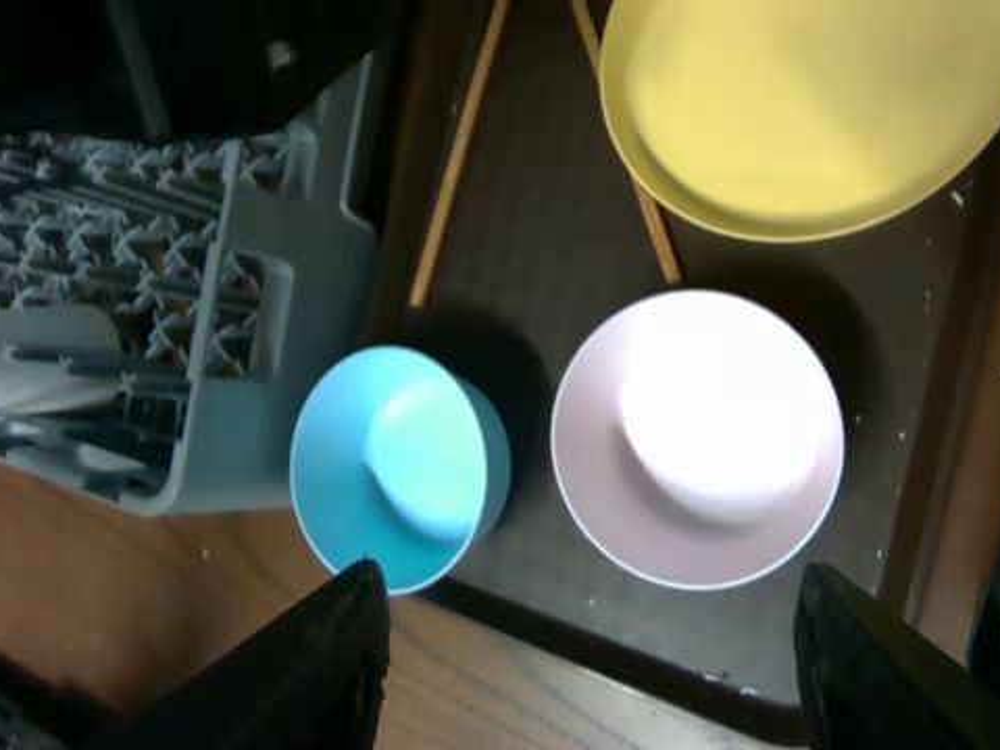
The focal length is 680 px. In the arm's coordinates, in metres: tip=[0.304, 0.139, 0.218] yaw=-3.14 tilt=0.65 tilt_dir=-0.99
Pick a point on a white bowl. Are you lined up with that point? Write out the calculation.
White bowl: at (698, 426)
Going straight down, the gripper lands at: (776, 502)
Gap right in the image ≈ -0.034 m
Gap up in the image ≈ 0.033 m
Image right, in the arm's axes = (cos(yaw), sin(yaw)) = (cos(-3.14), sin(-3.14)) = (-1.000, -0.002)
Image up, in the arm's axes = (-sin(yaw), cos(yaw)) = (0.002, -1.000)
Move = gap right × image right + gap up × image up = -0.034 × (-1.000, -0.002) + 0.033 × (0.002, -1.000) = (0.034, -0.033) m
Target = tip + move = (0.304, 0.139) + (0.034, -0.033) = (0.338, 0.106) m
Distance to move = √(0.034² + (-0.033)²) = 0.047 m
Lined up (within 0.02 m)? 0.047 ≥ 0.02, so no
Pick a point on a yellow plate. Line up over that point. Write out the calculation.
Yellow plate: at (801, 111)
Going straight down, the gripper lands at: (776, 502)
Gap right in the image ≈ 0.014 m
Gap up in the image ≈ 0.176 m
Image right, in the arm's axes = (cos(yaw), sin(yaw)) = (cos(-3.14), sin(-3.14)) = (-1.000, -0.002)
Image up, in the arm's axes = (-sin(yaw), cos(yaw)) = (0.002, -1.000)
Move = gap right × image right + gap up × image up = 0.014 × (-1.000, -0.002) + 0.176 × (0.002, -1.000) = (-0.014, -0.176) m
Target = tip + move = (0.304, 0.139) + (-0.014, -0.176) = (0.290, -0.037) m
Distance to move = √((-0.014)² + (-0.176)²) = 0.177 m
Already lined up (within 0.02 m)? 0.177 ≥ 0.02, so no
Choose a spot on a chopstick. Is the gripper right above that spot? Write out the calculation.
Chopstick: at (657, 228)
Going straight down, the gripper lands at: (776, 502)
Gap right in the image ≈ -0.055 m
Gap up in the image ≈ 0.130 m
Image right, in the arm's axes = (cos(yaw), sin(yaw)) = (cos(-3.14), sin(-3.14)) = (-1.000, -0.002)
Image up, in the arm's axes = (-sin(yaw), cos(yaw)) = (0.002, -1.000)
Move = gap right × image right + gap up × image up = -0.055 × (-1.000, -0.002) + 0.130 × (0.002, -1.000) = (0.055, -0.130) m
Target = tip + move = (0.304, 0.139) + (0.055, -0.130) = (0.359, 0.009) m
Distance to move = √(0.055² + (-0.130)²) = 0.141 m
Lined up (within 0.02 m)? 0.141 ≥ 0.02, so no
